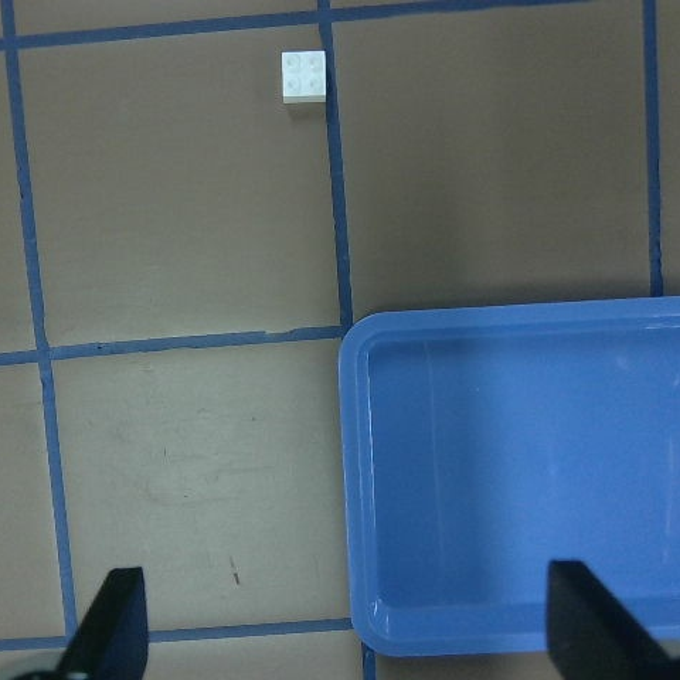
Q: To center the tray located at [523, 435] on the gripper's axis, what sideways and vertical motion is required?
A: right 168 millimetres, down 56 millimetres
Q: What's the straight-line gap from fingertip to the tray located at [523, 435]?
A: 396 millimetres
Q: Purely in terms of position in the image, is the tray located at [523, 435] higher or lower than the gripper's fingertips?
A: higher
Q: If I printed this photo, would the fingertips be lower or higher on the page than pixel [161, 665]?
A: higher
